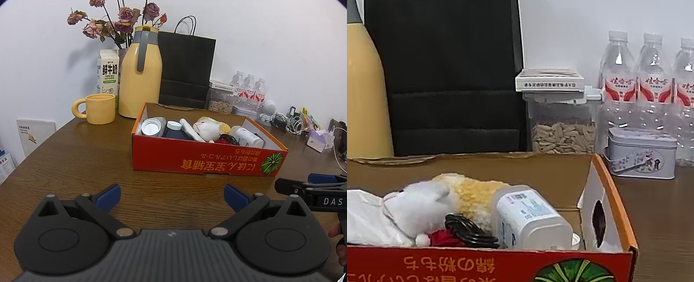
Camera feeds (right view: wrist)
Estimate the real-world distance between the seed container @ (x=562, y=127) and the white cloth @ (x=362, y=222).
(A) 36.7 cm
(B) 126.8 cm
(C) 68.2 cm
(A) 36.7 cm
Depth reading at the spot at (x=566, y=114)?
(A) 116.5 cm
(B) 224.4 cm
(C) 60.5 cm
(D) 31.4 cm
(C) 60.5 cm
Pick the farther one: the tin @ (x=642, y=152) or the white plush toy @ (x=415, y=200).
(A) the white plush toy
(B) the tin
(B) the tin
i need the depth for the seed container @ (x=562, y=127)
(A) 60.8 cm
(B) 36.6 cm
(A) 60.8 cm
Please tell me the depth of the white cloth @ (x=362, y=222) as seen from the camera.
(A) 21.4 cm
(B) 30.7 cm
(B) 30.7 cm
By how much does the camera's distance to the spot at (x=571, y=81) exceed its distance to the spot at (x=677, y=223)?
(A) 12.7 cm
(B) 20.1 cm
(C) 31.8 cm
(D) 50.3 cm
(A) 12.7 cm
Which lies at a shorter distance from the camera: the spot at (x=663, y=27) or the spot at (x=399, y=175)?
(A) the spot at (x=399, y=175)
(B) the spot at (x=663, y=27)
(A) the spot at (x=399, y=175)
